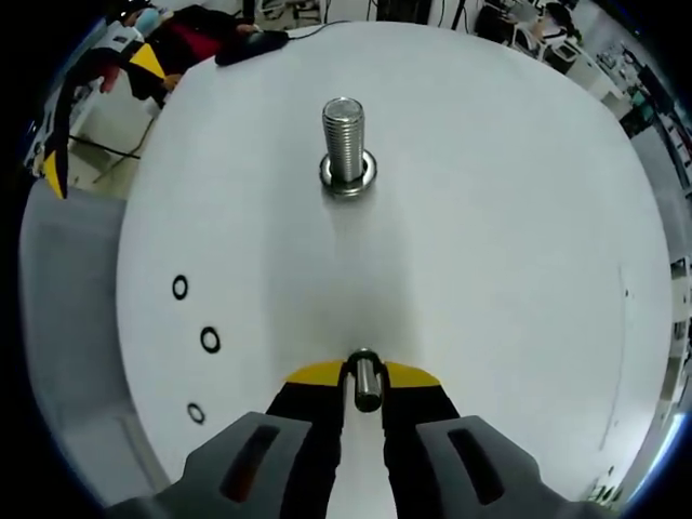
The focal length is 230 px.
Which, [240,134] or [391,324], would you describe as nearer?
[391,324]

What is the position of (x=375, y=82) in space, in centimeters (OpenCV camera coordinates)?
(2.1, -17.6, 17.1)

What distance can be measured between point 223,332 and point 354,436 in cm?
11.0

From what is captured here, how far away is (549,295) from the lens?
0.430ft

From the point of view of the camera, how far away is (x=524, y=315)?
0.424ft

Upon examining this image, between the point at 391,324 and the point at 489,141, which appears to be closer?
the point at 391,324

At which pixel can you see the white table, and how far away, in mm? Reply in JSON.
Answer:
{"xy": [519, 216], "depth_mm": 143}

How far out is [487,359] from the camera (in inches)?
4.92

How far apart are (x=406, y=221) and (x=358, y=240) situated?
0.03 m

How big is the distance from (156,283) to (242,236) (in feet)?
0.32

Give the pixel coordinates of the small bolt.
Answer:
[366,387]

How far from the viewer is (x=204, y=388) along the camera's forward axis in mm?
124

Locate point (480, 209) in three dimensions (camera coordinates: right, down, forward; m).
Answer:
(0.091, -0.040, 0.144)

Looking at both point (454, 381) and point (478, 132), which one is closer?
point (454, 381)

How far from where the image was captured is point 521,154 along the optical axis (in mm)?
155

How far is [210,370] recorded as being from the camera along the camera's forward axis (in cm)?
12.6

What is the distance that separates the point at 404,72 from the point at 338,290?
0.23 meters

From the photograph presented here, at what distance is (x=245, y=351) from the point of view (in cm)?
12.9

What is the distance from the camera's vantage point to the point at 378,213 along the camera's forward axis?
14.4cm
